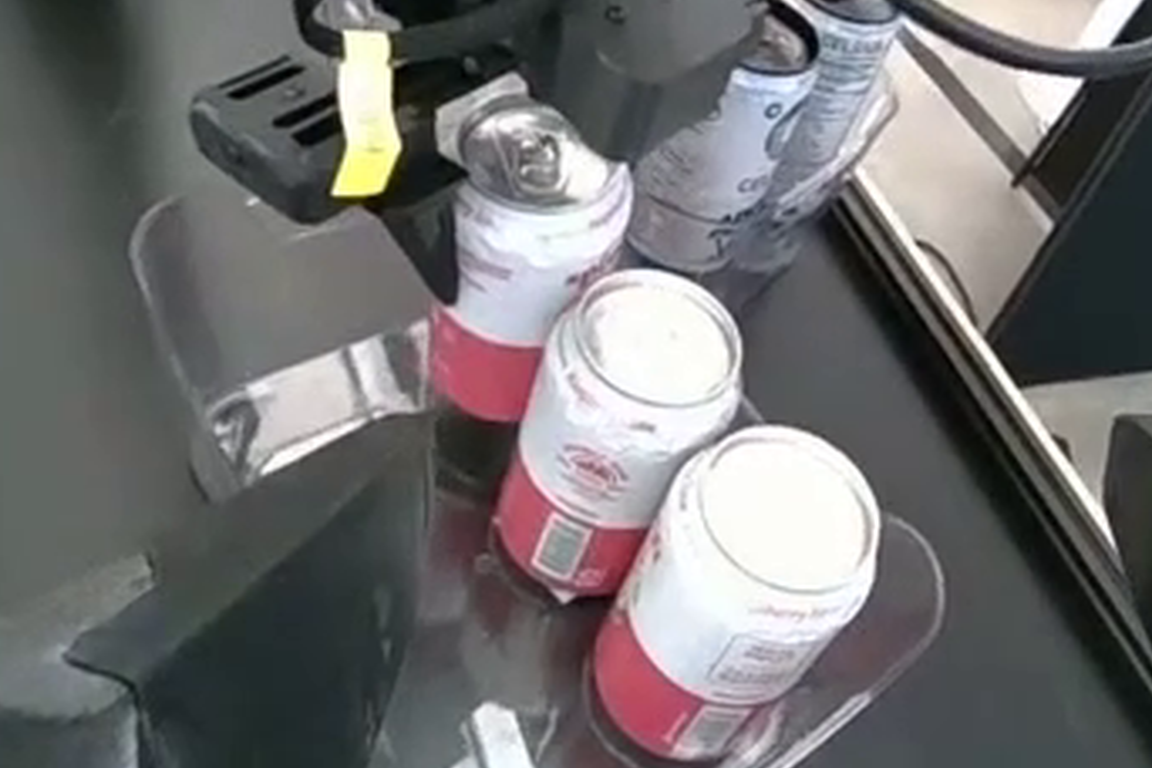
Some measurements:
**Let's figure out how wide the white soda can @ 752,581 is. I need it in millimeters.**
approx. 58 mm

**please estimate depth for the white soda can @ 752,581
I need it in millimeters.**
approx. 299 mm

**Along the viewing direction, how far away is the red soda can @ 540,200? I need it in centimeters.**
approx. 35.1 cm

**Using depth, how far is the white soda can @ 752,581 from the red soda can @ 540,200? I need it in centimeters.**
approx. 13.6 cm

